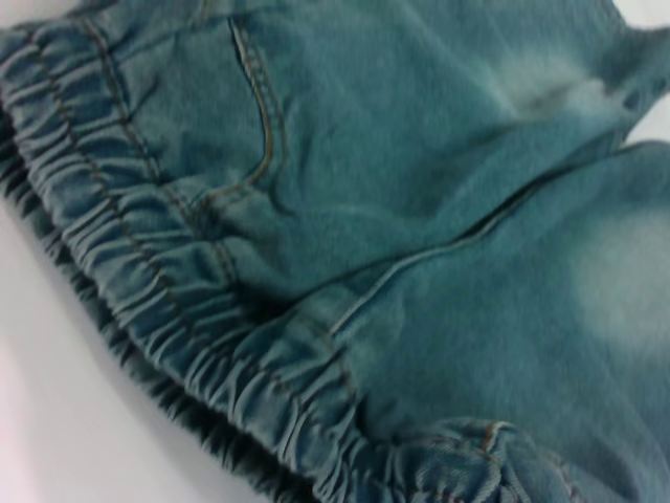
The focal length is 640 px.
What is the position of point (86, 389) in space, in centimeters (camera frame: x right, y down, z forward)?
(-7.8, 4.4, 20.9)

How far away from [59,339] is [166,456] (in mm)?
53

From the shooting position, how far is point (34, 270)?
0.21 m

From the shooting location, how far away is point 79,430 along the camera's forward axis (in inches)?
8.01

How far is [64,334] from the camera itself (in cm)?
21.1

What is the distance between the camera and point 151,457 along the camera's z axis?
0.21m

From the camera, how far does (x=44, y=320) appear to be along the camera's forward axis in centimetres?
20.9

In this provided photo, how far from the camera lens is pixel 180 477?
21.5cm

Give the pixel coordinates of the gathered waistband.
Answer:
(158, 294)

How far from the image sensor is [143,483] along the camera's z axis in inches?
8.19

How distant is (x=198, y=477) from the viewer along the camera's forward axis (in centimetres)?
21.8

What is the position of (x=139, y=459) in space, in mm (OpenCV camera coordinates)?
(-61, 67, 210)
